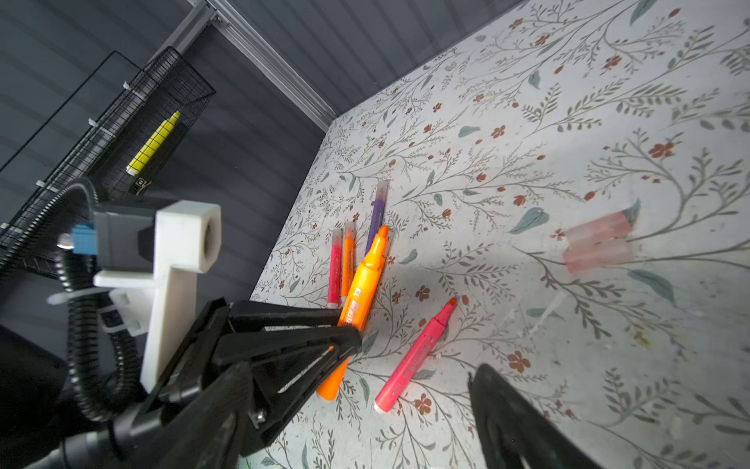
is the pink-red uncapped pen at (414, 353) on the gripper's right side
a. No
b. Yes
b
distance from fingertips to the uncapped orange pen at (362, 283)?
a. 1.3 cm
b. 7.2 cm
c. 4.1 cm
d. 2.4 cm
b
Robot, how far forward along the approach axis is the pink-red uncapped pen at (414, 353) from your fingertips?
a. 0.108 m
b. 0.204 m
a
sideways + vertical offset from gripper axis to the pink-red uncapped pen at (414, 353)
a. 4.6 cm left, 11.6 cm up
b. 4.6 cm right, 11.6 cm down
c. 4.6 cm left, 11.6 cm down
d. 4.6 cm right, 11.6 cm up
b
